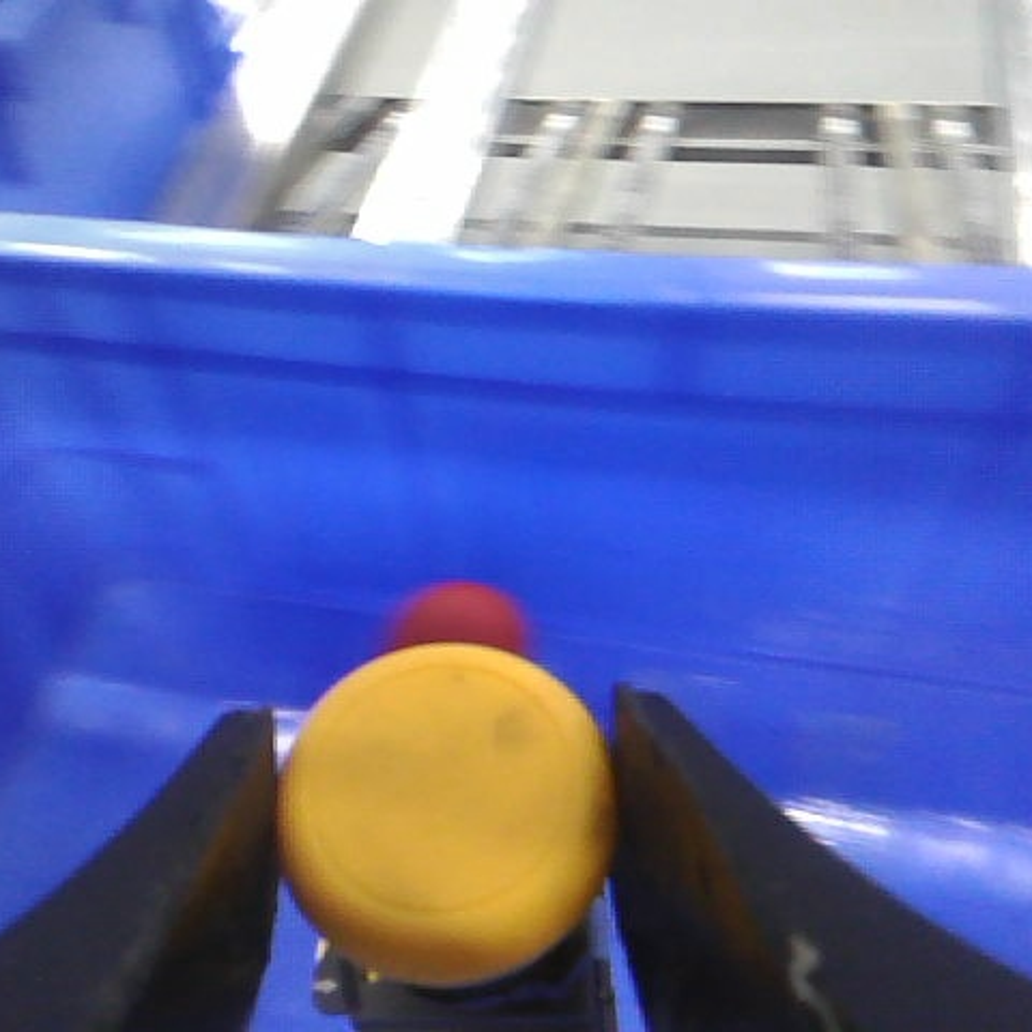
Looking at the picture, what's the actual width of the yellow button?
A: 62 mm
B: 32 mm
B

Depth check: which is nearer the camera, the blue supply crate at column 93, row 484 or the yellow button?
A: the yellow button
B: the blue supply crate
A

